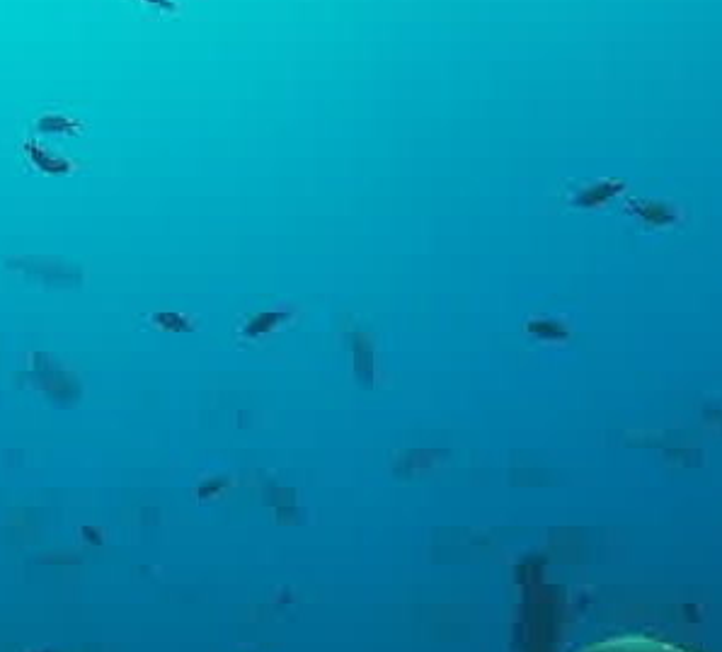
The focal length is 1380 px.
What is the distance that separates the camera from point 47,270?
1179 inches

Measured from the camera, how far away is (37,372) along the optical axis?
23.4 meters

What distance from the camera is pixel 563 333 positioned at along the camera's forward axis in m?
13.1

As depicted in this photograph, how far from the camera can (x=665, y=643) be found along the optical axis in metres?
5.39

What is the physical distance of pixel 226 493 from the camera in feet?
233

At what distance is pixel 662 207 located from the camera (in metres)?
12.9
